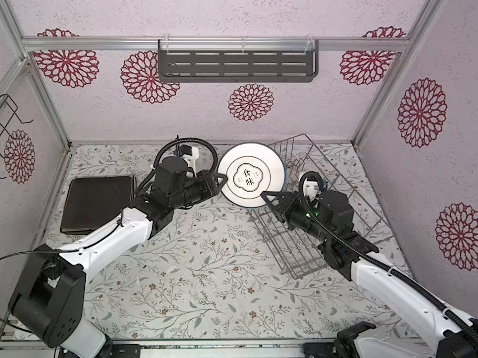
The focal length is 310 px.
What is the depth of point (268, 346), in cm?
79.3
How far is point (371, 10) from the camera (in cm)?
88.9
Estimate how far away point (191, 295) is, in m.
0.86
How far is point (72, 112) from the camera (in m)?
1.16
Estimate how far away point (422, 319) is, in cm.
46.1
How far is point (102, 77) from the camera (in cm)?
104.8
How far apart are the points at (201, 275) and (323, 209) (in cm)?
43.0
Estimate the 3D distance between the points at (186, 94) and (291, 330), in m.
0.81
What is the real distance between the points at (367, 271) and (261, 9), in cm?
73.5
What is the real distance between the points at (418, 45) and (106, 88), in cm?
100.7
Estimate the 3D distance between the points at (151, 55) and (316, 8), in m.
0.51
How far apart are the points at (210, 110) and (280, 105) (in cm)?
26.5
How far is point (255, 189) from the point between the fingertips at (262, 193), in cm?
2.1
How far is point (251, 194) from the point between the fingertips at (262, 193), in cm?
3.0
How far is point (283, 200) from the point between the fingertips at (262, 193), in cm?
7.3
